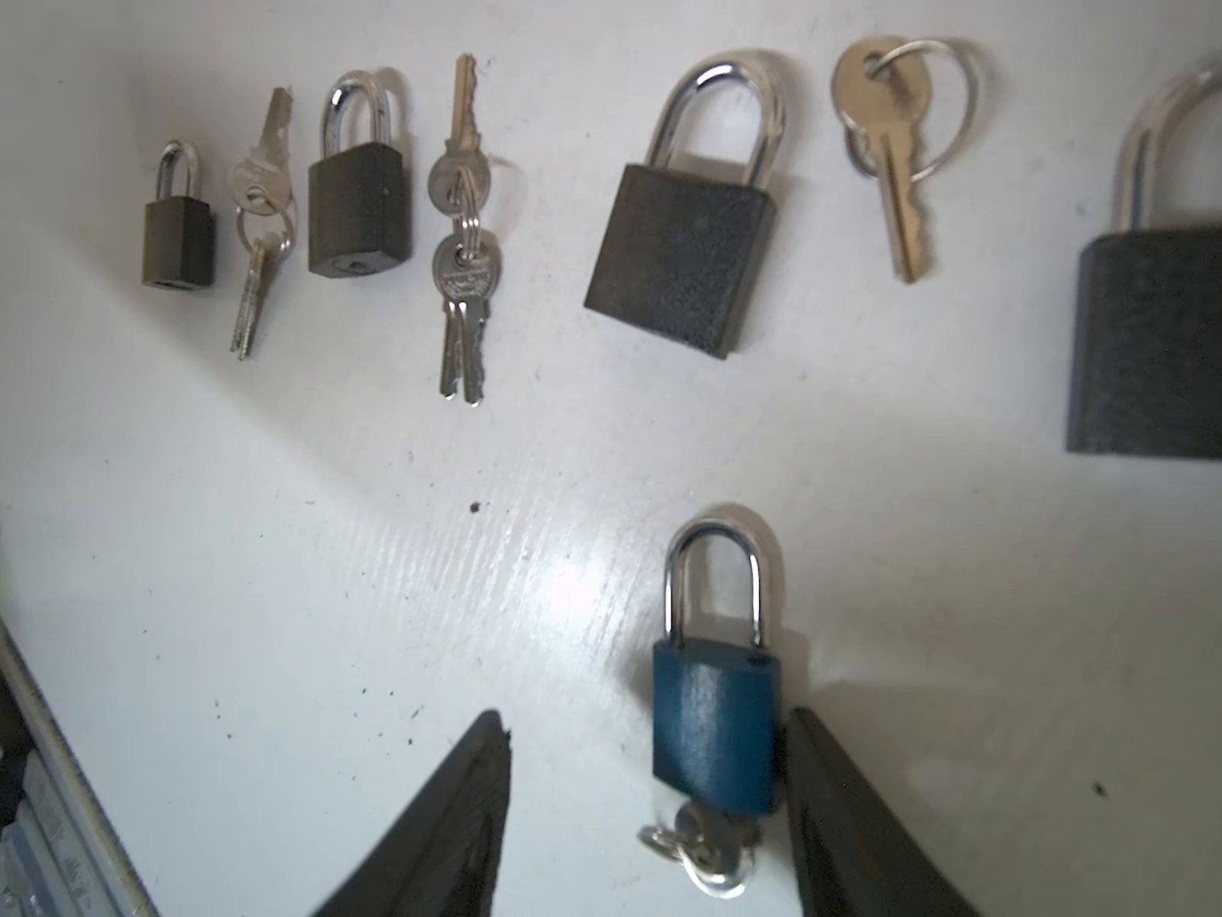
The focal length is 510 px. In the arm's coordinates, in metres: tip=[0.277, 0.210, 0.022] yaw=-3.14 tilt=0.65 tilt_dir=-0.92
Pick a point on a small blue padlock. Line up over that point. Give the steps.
Small blue padlock: at (715, 723)
Where the gripper would land: (657, 722)
Error right in the image ~ 0.012 m
Error up in the image ~ 0.003 m
Image right, in the arm's axes = (cos(yaw), sin(yaw)) = (cos(-3.14), sin(-3.14)) = (-1.000, -0.002)
Image up, in the arm's axes = (-sin(yaw), cos(yaw)) = (0.002, -1.000)
Move = error right * image right + error up * image up = 0.012 * (-1.000, -0.002) + 0.003 * (0.002, -1.000) = (-0.012, -0.003) m
Goal = tip + move = (0.277, 0.210) + (-0.012, -0.003) = (0.265, 0.207) m
Length of the move = sqrt((-0.012)**2 + (-0.003)**2) = 0.012 m
Lined up to begin with (within 0.02 m)? 0.012 < 0.02, so yes
